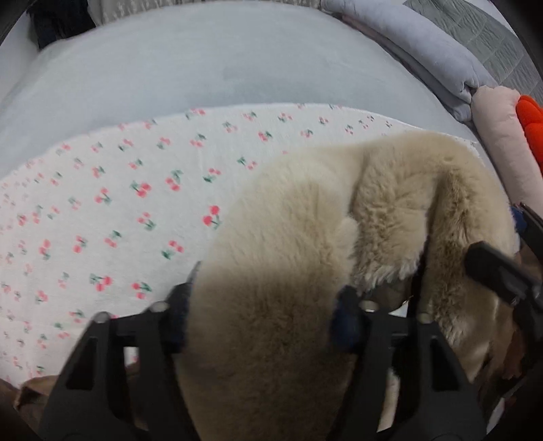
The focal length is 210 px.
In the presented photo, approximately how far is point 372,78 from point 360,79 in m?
0.04

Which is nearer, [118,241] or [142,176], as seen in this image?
[118,241]

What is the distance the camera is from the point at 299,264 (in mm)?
78

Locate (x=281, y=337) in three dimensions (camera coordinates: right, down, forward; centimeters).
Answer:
(0.7, 4.6, 6.9)

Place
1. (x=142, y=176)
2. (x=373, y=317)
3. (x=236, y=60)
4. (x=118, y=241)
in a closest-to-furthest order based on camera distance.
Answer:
(x=373, y=317) < (x=118, y=241) < (x=142, y=176) < (x=236, y=60)

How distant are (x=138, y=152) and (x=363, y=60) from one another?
1.519 ft

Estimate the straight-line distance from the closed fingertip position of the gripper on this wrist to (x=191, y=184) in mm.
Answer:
76

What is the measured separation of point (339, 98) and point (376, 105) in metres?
0.07

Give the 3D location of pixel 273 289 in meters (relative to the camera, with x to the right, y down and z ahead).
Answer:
(0.004, 0.028, 0.075)

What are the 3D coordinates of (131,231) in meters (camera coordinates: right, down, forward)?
(-0.088, 0.010, 0.120)

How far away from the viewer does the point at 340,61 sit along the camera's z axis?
28.6 centimetres

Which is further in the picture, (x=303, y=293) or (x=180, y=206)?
(x=180, y=206)

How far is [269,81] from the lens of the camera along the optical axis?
8.24 inches

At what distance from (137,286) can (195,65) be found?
26.4 centimetres

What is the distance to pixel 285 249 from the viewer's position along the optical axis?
7.9cm

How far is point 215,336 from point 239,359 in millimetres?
13

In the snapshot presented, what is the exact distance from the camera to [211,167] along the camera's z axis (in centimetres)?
14.6

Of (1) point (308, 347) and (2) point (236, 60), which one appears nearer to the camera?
(1) point (308, 347)

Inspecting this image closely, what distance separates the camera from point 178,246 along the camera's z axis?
122 millimetres

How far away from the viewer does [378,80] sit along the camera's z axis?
0.28m

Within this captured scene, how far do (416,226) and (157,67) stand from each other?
1.068 ft

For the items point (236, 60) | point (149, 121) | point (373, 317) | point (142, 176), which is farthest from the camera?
point (236, 60)

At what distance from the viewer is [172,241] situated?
123 mm

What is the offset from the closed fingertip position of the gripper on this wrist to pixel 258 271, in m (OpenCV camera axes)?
(-0.001, -0.014, -0.053)

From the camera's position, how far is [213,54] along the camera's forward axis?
231 millimetres

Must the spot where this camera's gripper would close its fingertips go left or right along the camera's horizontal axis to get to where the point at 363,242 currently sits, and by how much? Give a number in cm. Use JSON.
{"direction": "right", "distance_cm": 4.4}

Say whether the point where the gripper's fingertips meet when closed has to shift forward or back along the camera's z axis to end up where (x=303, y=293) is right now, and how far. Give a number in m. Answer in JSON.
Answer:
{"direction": "back", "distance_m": 0.055}
